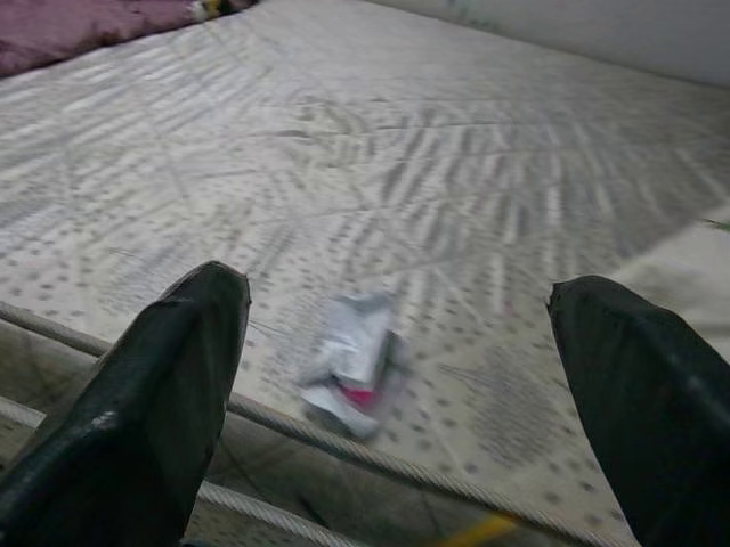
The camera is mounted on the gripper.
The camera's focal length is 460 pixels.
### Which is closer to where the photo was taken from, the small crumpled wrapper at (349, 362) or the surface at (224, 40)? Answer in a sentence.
The small crumpled wrapper at (349, 362) is nearer the lens.

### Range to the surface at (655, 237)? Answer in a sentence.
It's roughly 56.4 cm from the lens.

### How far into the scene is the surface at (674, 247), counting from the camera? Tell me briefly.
Around 37.1 cm.

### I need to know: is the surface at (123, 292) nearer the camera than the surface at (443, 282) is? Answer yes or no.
Yes.

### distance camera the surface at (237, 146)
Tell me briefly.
56.5 cm.

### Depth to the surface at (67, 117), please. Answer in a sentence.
The depth is 55.5 cm.

